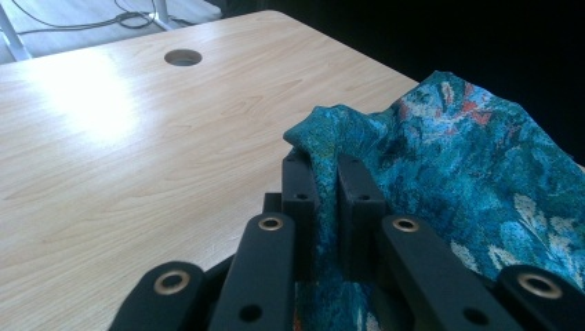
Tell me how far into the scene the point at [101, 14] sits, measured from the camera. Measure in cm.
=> The estimated depth of the point at [101, 14] from the camera is 183.5 cm.
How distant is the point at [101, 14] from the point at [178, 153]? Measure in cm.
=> The real-world distance between the point at [178, 153] and the point at [101, 14] is approximately 209.9 cm.
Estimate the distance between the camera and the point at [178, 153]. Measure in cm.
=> The estimated depth of the point at [178, 153] from the camera is 28.1 cm.
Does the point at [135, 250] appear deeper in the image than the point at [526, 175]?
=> Yes
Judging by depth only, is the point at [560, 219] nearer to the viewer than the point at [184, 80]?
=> Yes
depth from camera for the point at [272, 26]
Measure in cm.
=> The distance from the camera to the point at [272, 26] is 52.0 cm.
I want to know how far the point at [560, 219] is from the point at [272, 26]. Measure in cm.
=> A string stretched from the point at [560, 219] to the point at [272, 26] would measure 49.2 cm.
